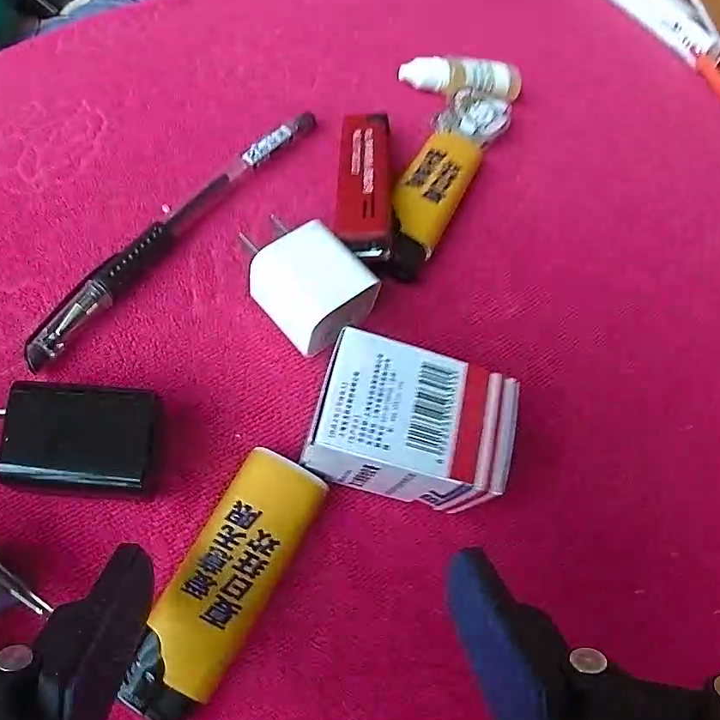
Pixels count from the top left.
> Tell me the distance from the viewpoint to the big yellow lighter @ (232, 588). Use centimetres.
12.8cm
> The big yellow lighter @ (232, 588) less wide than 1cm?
No
